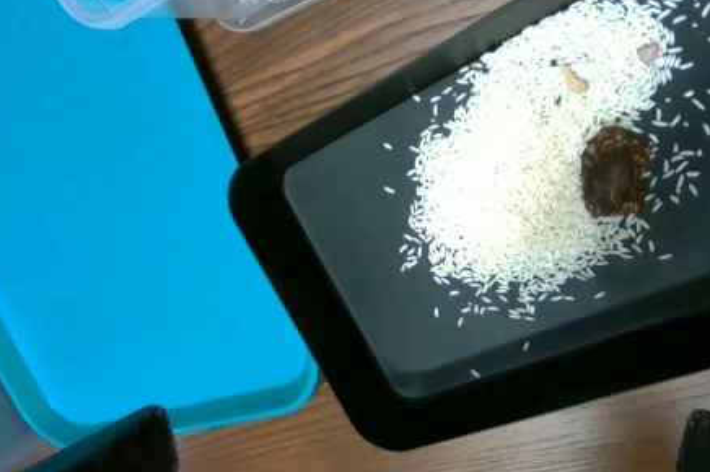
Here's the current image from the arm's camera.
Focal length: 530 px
the brown scrap @ (617, 153) left/right of gripper:
Right.
the black tray @ (691, 313) offset left or right of the fingertips:
5 in to the right.
jaw tips to the brown scrap @ (617, 153) forward along the gripper's axis:
7 in.
the black tray @ (691, 313) distance to camera:
11 in.
